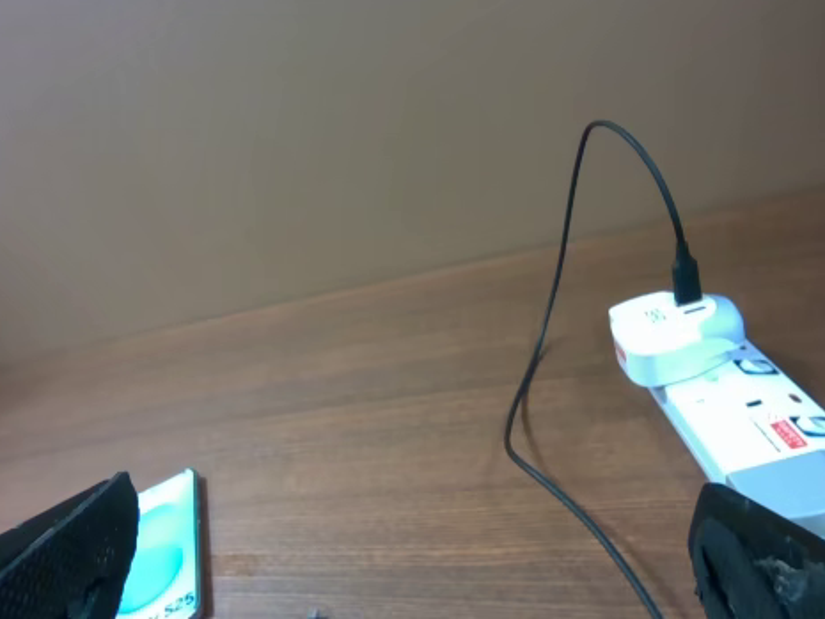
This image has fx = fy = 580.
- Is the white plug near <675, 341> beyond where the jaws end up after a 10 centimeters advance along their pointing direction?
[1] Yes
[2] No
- [1]
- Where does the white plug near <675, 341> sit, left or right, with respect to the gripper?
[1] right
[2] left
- [1]
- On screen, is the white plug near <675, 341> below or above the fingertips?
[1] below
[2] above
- [2]
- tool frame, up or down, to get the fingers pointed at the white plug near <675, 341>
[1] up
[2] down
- [2]
